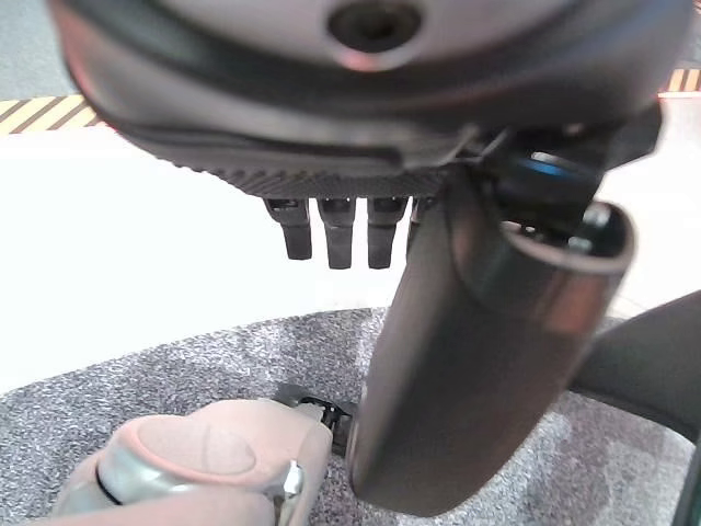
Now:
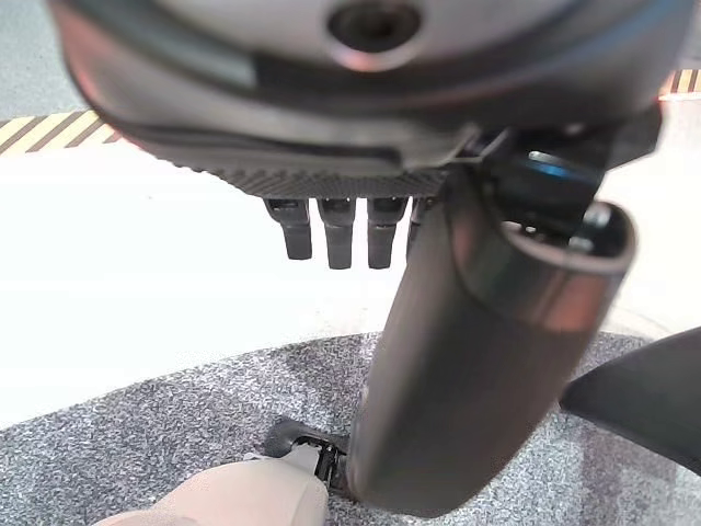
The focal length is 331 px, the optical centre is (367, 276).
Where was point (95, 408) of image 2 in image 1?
[112, 368]
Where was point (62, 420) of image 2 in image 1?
[80, 378]
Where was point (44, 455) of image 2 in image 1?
[61, 411]
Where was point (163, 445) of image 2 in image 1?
[175, 404]
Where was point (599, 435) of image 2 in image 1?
[587, 409]
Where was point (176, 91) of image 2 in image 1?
on the gripper
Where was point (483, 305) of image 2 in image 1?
on the gripper
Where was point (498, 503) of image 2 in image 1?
hidden
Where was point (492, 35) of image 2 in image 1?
on the gripper
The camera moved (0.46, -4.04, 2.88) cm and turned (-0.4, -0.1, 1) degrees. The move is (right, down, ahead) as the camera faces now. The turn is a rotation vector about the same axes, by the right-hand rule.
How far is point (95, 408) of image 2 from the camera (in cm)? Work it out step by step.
Same point in image 1: (112, 368)
Lens distortion: small
Corrected for the turn = (112, 368) rotated by (0.4, 0.1, -1) degrees = (115, 370)
Shift in y = 370 - 408 = -38 px
Pixels from centre = 370 - 276 = 94 px
Depth = (focal length × move down - pixels from centre × move ahead) / shift = (331 × (-4.04) - 94 × 2.88) / (-38) = (-1337.24 - 270.72) / (-38) = -1607.96 / (-38) = 42.3 cm
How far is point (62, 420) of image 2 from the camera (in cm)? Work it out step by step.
Same point in image 1: (80, 378)
Lens distortion: small
Corrected for the turn = (80, 378) rotated by (0.4, 0.1, -1) degrees = (83, 380)
Shift in y = 380 - 420 = -40 px
Pixels from centre = 380 - 276 = 104 px
Depth = (focal length × move down - pixels from centre × move ahead) / shift = (331 × (-4.04) - 104 × 2.88) / (-40) = (-1337.24 - 299.52) / (-40) = -1636.76 / (-40) = 40.9 cm
